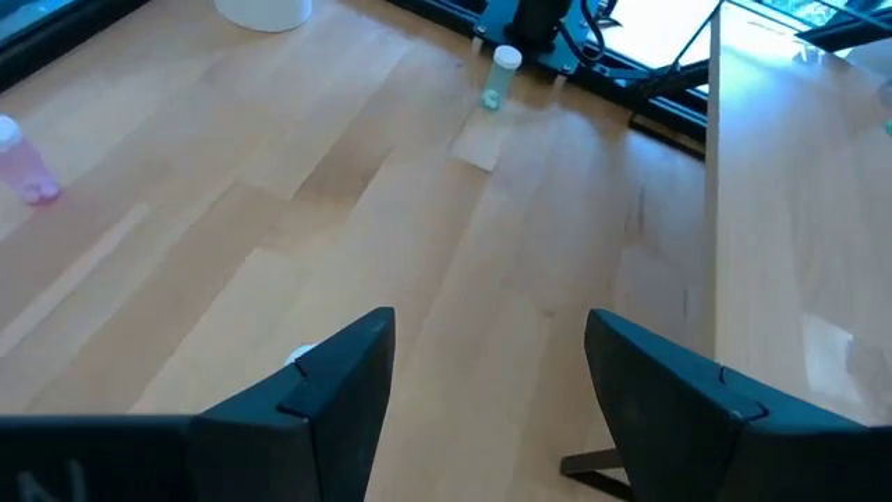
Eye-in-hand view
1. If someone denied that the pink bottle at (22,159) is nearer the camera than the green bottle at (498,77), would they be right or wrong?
wrong
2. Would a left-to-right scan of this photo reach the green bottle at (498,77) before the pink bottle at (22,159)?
no
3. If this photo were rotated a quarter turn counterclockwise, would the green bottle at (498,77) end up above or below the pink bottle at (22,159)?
above
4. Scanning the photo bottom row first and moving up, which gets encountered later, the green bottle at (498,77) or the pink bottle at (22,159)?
the green bottle
